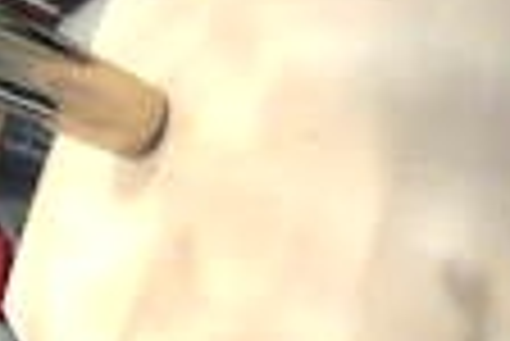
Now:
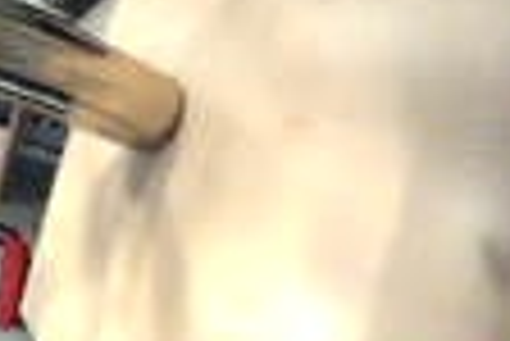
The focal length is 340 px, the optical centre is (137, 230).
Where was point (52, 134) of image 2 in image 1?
[37, 133]
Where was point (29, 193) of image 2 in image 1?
[13, 189]
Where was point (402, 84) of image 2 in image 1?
[383, 108]
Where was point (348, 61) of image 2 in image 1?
[331, 82]
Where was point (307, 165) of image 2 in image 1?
[286, 182]
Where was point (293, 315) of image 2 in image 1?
[268, 325]
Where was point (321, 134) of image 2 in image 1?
[301, 152]
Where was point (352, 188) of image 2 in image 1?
[329, 207]
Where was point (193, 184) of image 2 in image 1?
[177, 193]
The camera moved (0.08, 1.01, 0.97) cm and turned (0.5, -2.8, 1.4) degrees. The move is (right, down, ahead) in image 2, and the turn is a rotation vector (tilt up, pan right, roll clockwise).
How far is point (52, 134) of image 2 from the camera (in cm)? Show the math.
Match in image 1: (37, 133)
Lens distortion: too large to triangulate
Estimated depth ≈ 230.2 cm
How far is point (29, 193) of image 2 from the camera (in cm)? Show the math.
Match in image 1: (13, 189)
Lens distortion: small
With the camera's turn undone = (13, 189) rotated by (-0.5, 2.8, -1.4) degrees = (31, 195)
Parallax in x = 31 - 29 = 2 px, too small to triangulate
Estimated depth ≈ 239.2 cm
